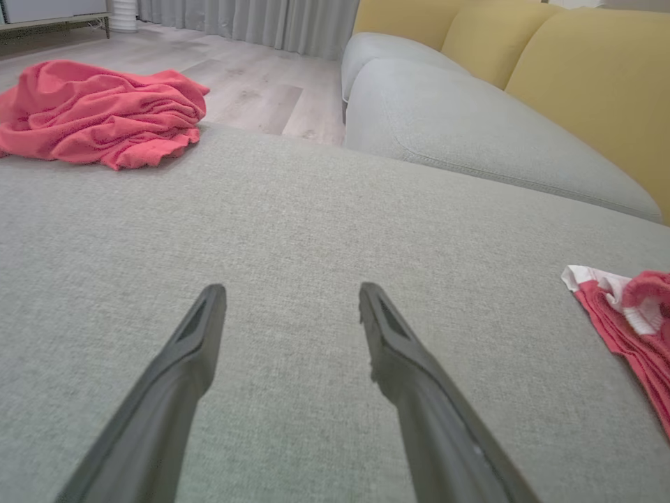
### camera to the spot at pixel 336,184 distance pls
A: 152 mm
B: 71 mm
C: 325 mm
C: 325 mm

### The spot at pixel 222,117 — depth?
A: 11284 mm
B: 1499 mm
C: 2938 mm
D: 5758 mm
B: 1499 mm

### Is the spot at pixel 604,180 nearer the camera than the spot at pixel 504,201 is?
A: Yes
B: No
B: No

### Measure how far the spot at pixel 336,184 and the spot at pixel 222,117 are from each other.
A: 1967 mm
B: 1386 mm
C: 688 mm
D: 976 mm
B: 1386 mm

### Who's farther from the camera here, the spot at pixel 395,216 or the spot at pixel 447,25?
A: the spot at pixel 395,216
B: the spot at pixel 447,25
B: the spot at pixel 447,25

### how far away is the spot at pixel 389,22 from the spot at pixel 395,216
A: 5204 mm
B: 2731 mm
B: 2731 mm

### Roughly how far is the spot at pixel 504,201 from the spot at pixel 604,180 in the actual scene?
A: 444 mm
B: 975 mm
A: 444 mm

